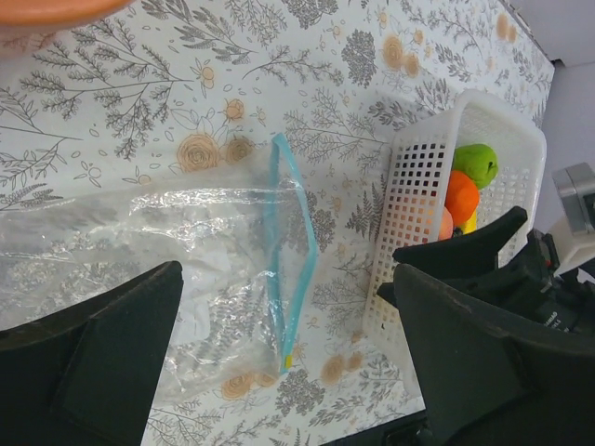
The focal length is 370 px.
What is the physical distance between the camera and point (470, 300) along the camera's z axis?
10.0 cm

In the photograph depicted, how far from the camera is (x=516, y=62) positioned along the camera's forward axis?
64.8cm

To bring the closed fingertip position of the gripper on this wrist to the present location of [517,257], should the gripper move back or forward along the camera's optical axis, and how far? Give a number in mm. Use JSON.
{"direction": "forward", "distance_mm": 111}

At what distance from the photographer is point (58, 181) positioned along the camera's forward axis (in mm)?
260

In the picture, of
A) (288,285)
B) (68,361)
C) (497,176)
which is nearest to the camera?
(68,361)

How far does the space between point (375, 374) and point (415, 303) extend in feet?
1.529

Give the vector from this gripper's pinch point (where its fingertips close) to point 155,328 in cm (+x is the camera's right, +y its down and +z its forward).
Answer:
(-4.4, 1.6, -2.7)

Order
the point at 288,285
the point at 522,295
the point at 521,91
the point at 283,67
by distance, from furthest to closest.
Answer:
1. the point at 521,91
2. the point at 288,285
3. the point at 283,67
4. the point at 522,295

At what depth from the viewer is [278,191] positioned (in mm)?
379

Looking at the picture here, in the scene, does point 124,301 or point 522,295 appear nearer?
point 124,301

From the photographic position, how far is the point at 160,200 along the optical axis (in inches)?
12.08

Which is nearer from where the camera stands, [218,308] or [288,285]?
[218,308]

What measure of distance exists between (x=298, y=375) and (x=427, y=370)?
1.173 ft

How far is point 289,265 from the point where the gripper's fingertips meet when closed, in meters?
0.256

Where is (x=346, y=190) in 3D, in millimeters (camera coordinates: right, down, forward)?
(67, -44, 438)

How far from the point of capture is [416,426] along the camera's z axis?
63.9 centimetres

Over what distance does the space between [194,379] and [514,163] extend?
528mm

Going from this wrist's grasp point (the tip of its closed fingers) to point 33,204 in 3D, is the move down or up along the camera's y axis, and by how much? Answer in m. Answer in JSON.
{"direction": "up", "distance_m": 0.033}

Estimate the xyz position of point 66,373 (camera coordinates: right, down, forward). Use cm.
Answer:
(-4.6, 3.0, 7.4)

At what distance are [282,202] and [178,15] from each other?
19.0 centimetres

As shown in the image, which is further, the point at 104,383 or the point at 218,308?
the point at 218,308

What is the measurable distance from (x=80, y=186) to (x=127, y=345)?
211 mm

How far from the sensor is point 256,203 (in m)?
0.365

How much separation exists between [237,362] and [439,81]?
18.17 inches

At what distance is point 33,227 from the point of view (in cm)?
25.6

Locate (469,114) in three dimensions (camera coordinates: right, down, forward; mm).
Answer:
(209, -130, 422)

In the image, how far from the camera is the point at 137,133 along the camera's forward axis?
0.943ft
